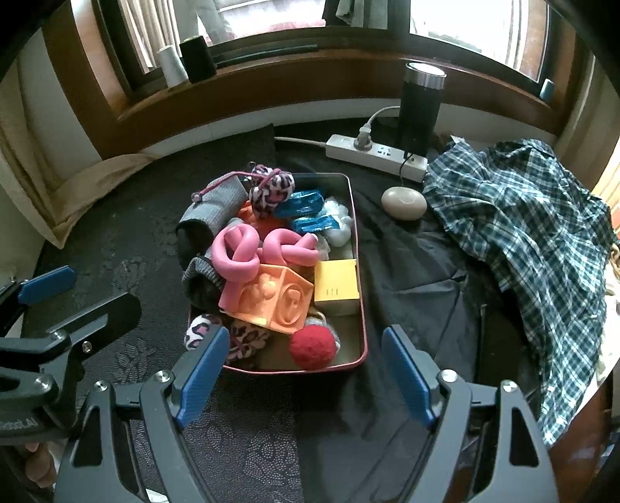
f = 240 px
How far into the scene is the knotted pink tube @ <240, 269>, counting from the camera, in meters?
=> The depth is 0.187 meters.
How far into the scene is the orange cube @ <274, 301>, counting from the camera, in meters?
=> The depth is 0.190 meters.
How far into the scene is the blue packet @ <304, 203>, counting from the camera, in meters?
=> The depth is 0.258 meters.
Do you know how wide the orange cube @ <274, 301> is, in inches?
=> Approximately 2.5 inches.
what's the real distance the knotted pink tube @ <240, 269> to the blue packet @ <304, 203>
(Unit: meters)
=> Roughly 0.114 meters in a straight line.
